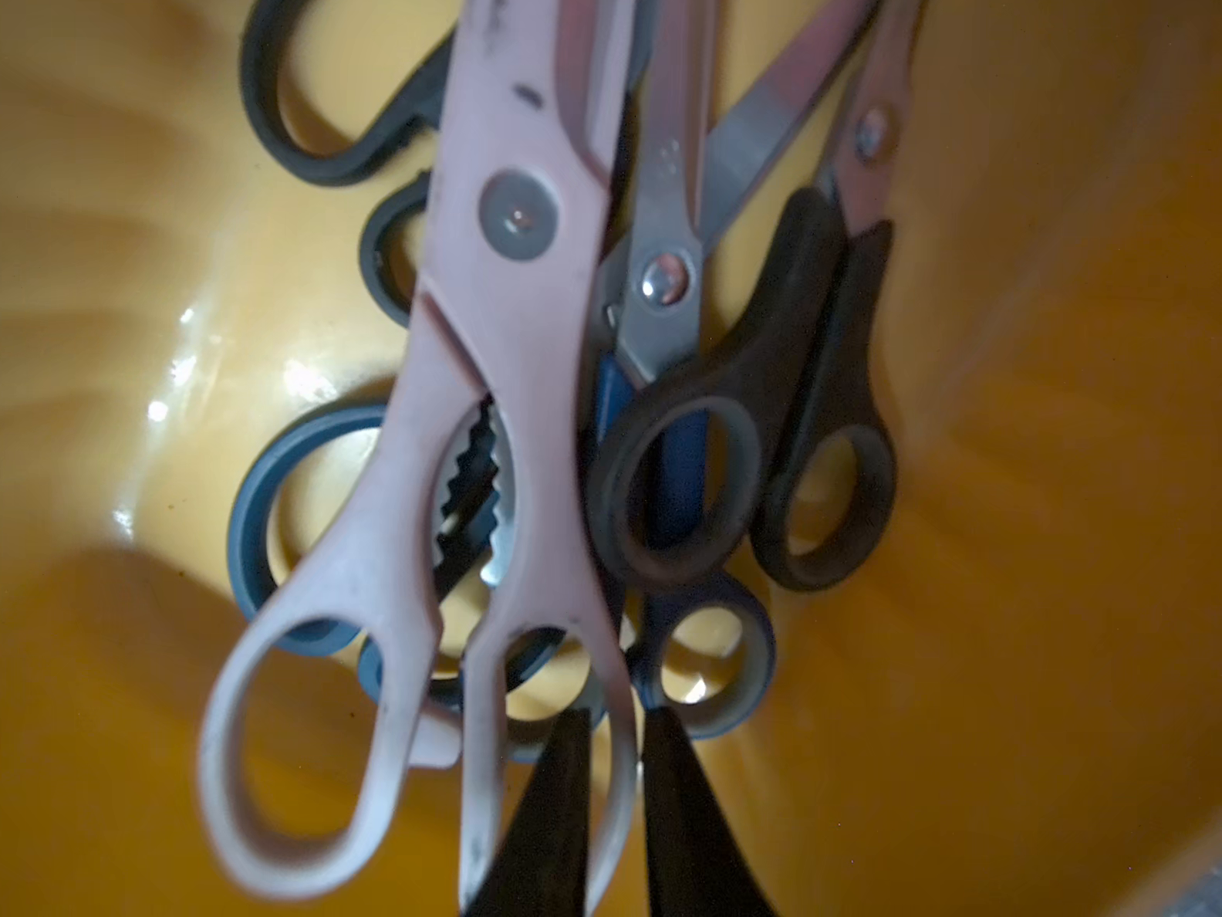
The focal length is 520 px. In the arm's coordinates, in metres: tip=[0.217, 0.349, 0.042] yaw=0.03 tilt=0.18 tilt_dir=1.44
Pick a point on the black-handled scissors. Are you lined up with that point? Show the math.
Black-handled scissors: pixel (781, 381)
Spot straight below the gripper: (613, 744)
Error right in the picture ≈ 0.028 m
Error up in the picture ≈ 0.060 m
Picture right, in the arm's axes = (cos(yaw), sin(yaw)) = (cos(0.03), sin(0.03)) = (1.000, 0.030)
Picture up, in the arm's axes = (-sin(yaw), cos(yaw)) = (-0.030, 1.000)
Move = error right × picture right + error up × picture up = 0.028 × (1.000, 0.030) + 0.060 × (-0.030, 1.000) = (0.026, 0.061) m
New position = tip + move = (0.217, 0.349) + (0.026, 0.061) = (0.243, 0.410) m
Distance to move = √(0.026² + 0.061²) = 0.066 m
Lined up (within 0.02 m)? 0.066 ≥ 0.02, so no
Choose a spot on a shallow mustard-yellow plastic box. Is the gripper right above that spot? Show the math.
Shallow mustard-yellow plastic box: pixel (1068, 690)
Spot straight below the gripper: (613, 744)
Error right in the picture ≈ 0.064 m
Error up in the picture ≈ 0.024 m
Picture right, in the arm's axes = (cos(yaw), sin(yaw)) = (cos(0.03), sin(0.03)) = (1.000, 0.030)
Picture up, in the arm's axes = (-sin(yaw), cos(yaw)) = (-0.030, 1.000)
Move = error right × picture right + error up × picture up = 0.064 × (1.000, 0.030) + 0.024 × (-0.030, 1.000) = (0.063, 0.026) m
New position = tip + move = (0.217, 0.349) + (0.063, 0.026) = (0.280, 0.375) m
Distance to move = √(0.063² + 0.026²) = 0.068 m
Lined up (within 0.02 m)? 0.068 ≥ 0.02, so no
